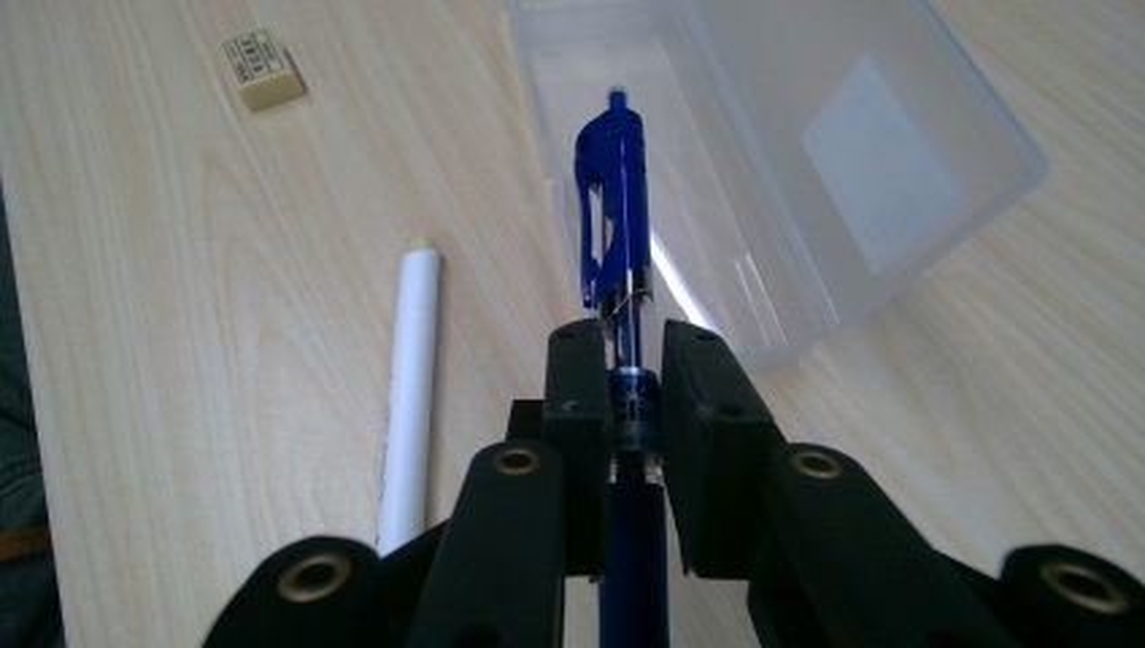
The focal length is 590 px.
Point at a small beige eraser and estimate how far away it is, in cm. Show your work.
Location: (268, 79)
Edge pixels: (233, 79), (291, 57)
Apparent size = √((291 - 233)² + (79 - 57)²) = 62 px
Physical size ≈ 2.4 cm
Depth = focal length · physical size / apparent size = 590 · 2.4 / 62 = 22.8 cm
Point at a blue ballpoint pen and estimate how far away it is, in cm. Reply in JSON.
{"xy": [608, 141], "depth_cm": 12.0}
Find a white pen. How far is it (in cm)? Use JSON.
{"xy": [414, 319], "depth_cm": 18.6}
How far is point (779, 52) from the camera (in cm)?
19.9
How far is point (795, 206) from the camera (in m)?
0.199
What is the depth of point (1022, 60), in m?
0.270
